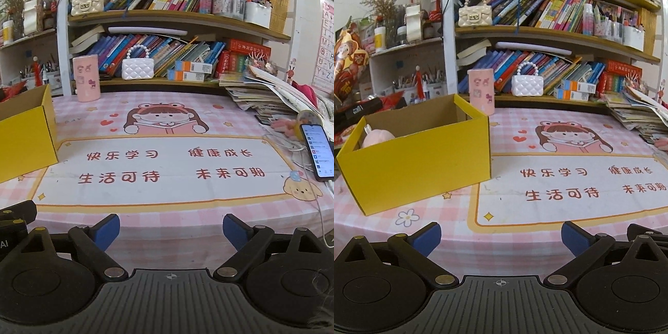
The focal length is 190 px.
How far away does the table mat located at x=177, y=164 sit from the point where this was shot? Approximately 34.1 centimeters.
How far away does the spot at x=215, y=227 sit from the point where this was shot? Approximately 24.6 centimeters.
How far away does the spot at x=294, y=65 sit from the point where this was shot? Approximately 61.9 centimeters.
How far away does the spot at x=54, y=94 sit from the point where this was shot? Approximately 72.1 centimeters.
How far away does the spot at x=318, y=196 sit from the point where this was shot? Approximately 28.9 centimeters.
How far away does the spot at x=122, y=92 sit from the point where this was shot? Approximately 68.6 centimeters.
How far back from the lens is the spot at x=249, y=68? That's 60.2 centimeters.
